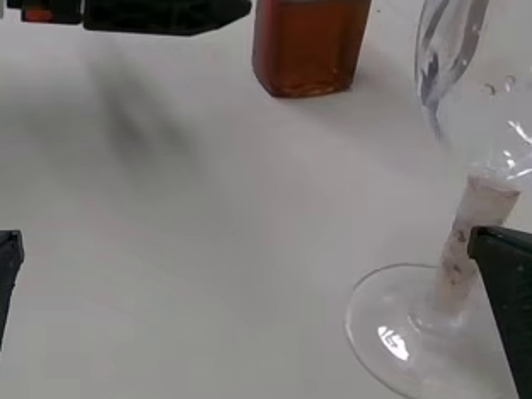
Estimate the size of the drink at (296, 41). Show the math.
Actual size ≈ 5.7 cm
Edge pixels: (255, 37), (358, 49)
Apparent size = sqrt((358 - 255)^2 + (49 - 37)^2) = 104 px
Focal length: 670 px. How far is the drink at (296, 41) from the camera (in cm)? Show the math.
Depth = focal length * actual size / apparent size = 670 * 5.7 / 104 = 36.7 cm
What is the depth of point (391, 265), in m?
0.28
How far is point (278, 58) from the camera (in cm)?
36.3
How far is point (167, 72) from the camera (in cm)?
40.0
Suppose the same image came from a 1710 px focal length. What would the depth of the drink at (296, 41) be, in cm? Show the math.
Depth = focal length * actual size / apparent size = 1710 * 5.7 / 104 = 93.7 cm
